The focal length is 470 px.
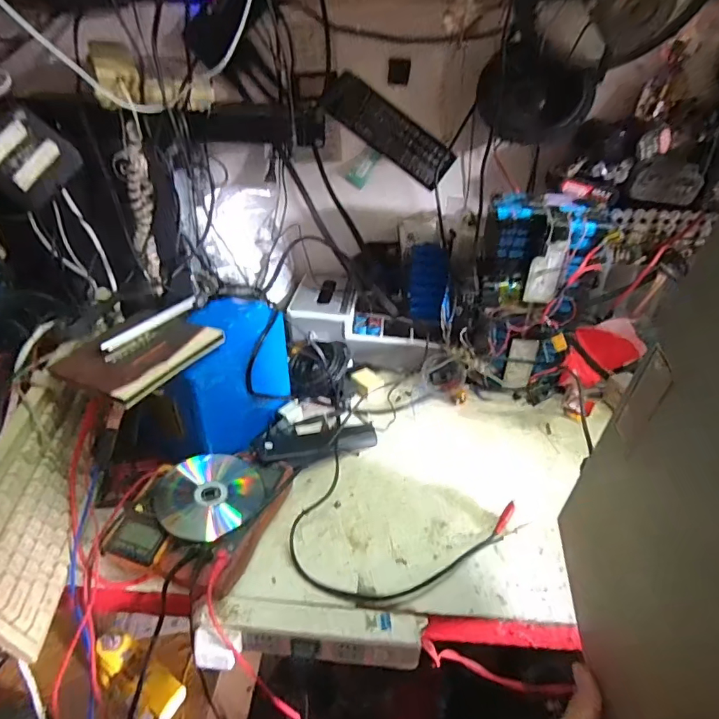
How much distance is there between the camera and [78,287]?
2.414 feet

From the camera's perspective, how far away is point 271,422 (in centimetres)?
67.1

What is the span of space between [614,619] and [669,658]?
0.130 ft

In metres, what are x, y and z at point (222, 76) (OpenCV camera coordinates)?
(-0.210, -0.436, 0.719)

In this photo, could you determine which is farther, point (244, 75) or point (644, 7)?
point (244, 75)

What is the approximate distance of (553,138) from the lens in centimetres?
68.9

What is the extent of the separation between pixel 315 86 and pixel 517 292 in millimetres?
448

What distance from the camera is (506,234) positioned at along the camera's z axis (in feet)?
2.177

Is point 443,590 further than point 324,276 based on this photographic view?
No

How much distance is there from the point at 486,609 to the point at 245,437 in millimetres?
350

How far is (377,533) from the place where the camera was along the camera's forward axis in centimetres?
54.0

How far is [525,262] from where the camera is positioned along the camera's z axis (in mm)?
657

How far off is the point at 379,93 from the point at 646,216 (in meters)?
0.473

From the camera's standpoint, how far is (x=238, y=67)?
71.5cm

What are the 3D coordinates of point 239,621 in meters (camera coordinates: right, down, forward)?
(-0.117, 0.254, 0.454)

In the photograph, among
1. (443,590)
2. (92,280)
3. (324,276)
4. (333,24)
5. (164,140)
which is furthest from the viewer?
(324,276)

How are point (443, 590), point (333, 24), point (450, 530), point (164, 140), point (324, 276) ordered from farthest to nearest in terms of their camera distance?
point (324, 276) > point (333, 24) > point (164, 140) > point (450, 530) > point (443, 590)

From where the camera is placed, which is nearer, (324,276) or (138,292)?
(138,292)

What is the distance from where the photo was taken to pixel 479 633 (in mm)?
489

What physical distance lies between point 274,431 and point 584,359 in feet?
1.649

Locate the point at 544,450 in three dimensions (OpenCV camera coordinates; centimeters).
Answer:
(26.2, 13.0, 66.2)

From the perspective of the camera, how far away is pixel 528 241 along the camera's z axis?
25.51 inches

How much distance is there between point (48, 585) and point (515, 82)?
0.824 metres
